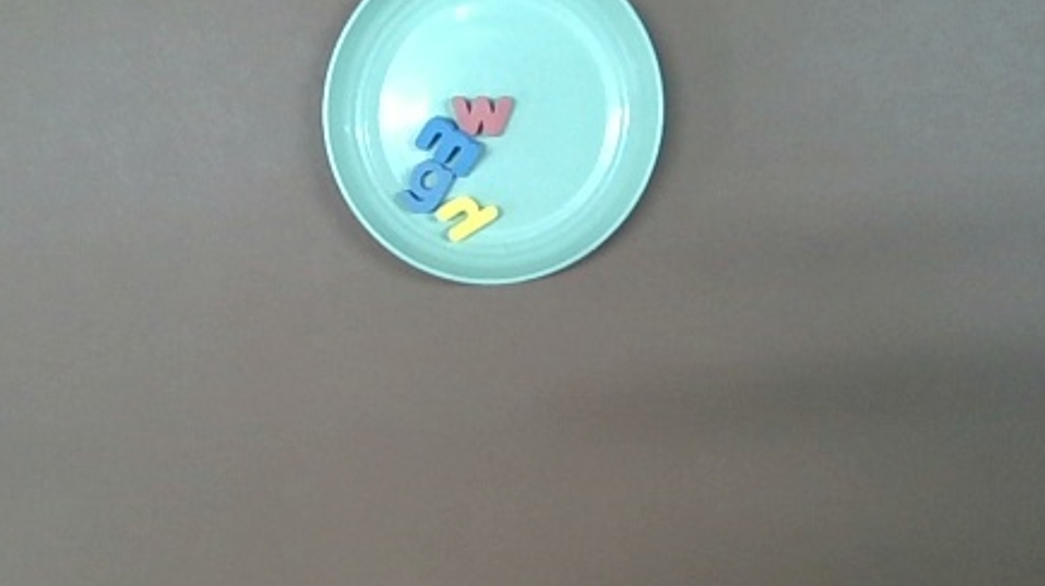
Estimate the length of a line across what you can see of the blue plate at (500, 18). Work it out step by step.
Actual size ≈ 19.7 cm
Edge pixels: (325, 110), (661, 110)
Size in the image = 661 - 325 = 336 px
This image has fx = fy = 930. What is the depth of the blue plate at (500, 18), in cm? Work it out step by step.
Depth = focal length × actual size / size in the image = 930 × 19.7 / 336 = 54.5 cm
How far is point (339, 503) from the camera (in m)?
0.625
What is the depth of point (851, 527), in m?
0.604
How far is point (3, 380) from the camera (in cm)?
62.6
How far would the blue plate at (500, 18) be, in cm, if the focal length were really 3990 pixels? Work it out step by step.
Depth = focal length × actual size / size in the image = 3990 × 19.7 / 336 = 233.9 cm
